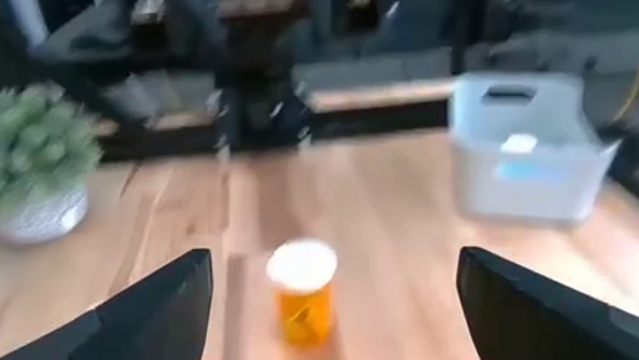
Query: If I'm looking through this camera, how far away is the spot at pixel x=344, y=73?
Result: 3.353 metres
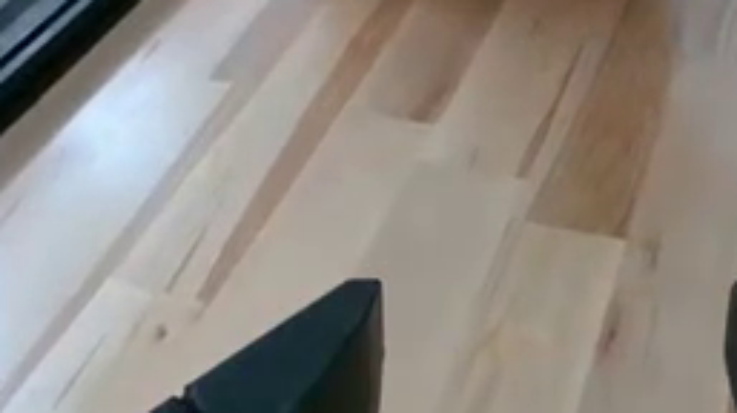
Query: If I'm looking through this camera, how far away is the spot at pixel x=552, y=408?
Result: 0.283 metres
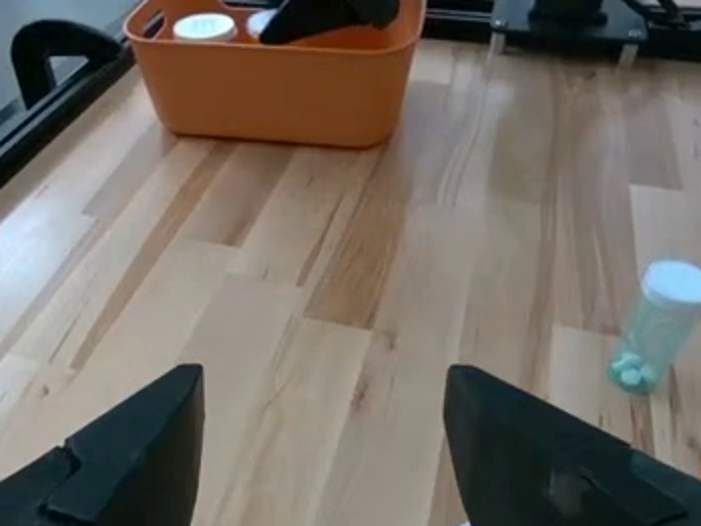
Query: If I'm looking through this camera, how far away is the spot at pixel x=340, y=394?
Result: 0.306 metres
